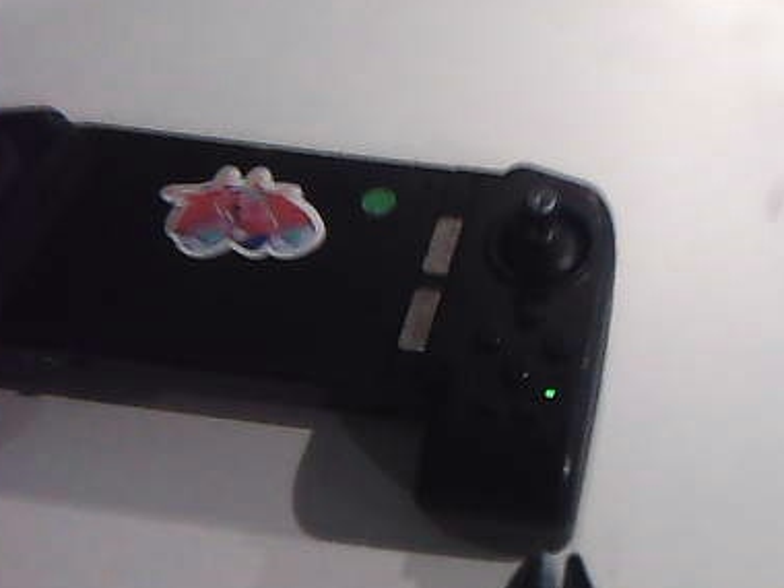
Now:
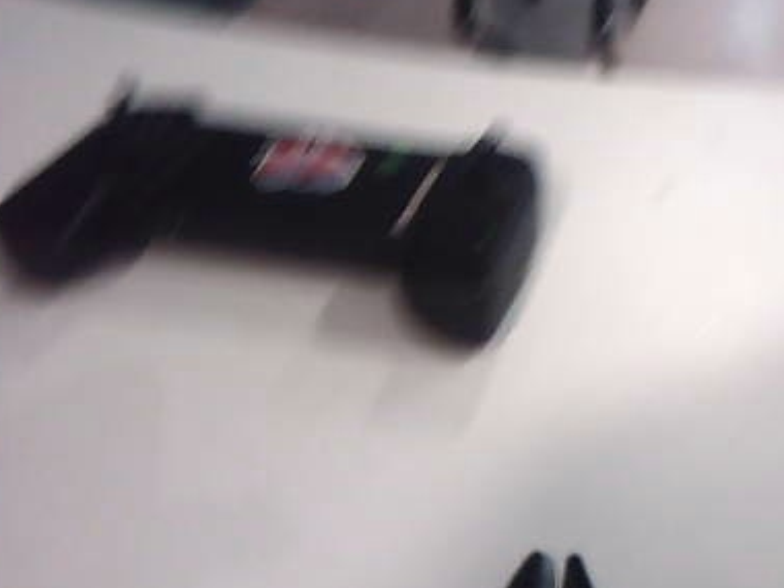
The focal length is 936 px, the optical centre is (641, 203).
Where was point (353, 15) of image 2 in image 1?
out of view
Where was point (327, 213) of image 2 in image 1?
[287, 321]
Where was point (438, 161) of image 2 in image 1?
[449, 198]
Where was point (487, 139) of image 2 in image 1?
[525, 165]
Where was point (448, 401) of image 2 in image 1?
out of view
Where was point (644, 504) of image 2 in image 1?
out of view
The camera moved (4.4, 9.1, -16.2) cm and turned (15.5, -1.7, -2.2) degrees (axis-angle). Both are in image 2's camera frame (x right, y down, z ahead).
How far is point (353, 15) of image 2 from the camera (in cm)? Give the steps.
Same point in image 1: out of view, so can't triangulate
Estimated depth ≈ 222.7 cm
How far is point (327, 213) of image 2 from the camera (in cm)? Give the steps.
Same point in image 1: (287, 321)
Lens distortion: small
Corrected for the turn = (287, 321) rotated by (-15.5, 1.7, 2.2) degrees = (285, 577)
Disparity in y = 577 − 213 = 364 px
Pixels from centre = 577 − 203 = 374 px
Depth = (focal length × move down − pixels from centre × move ahead) ÷ disparity = (936 × 9.1 − 374 × (-16.2)) ÷ 364 = (8517.6 − (-6058.8)) ÷ 364 = 14576.4 ÷ 364 = 40.0 cm
